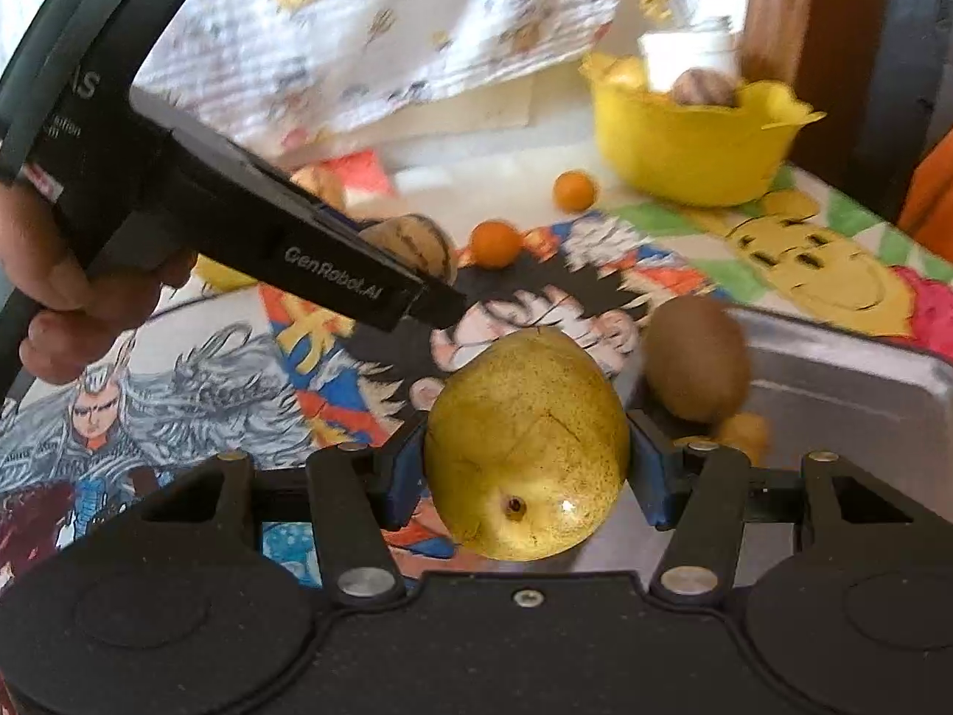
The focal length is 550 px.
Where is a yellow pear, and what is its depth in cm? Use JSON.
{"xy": [528, 432], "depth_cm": 10.5}
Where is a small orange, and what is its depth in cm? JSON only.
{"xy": [495, 242], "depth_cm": 34.2}
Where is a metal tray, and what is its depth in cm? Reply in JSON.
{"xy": [892, 408], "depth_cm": 24.8}
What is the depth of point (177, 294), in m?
0.296
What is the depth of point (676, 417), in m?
0.246
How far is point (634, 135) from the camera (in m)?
0.418
